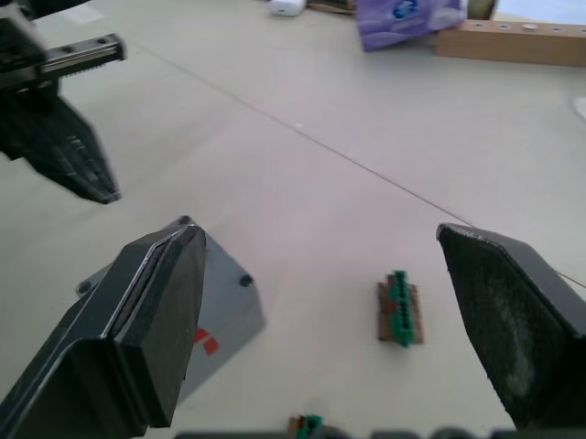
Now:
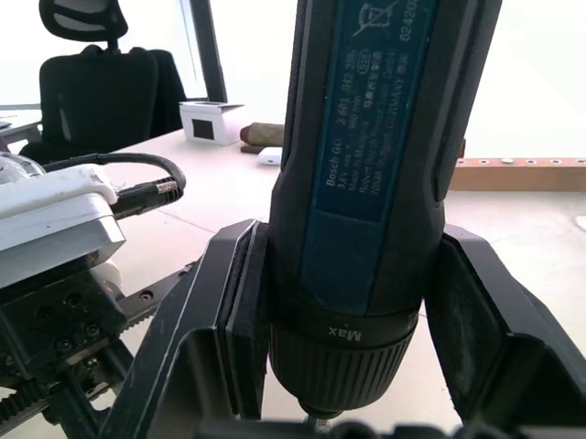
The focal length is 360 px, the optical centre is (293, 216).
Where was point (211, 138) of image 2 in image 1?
out of view
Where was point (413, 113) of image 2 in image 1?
moved
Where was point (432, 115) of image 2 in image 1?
out of view
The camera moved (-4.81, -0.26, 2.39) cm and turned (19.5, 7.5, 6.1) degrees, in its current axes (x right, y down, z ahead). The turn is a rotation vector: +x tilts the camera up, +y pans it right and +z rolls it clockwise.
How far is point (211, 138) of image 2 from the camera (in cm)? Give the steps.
Match in image 1: out of view, so can't triangulate
Depth ~ 74.4 cm
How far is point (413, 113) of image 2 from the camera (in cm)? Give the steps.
Match in image 1: it moved, so can't triangulate
Depth ~ 6.0 cm
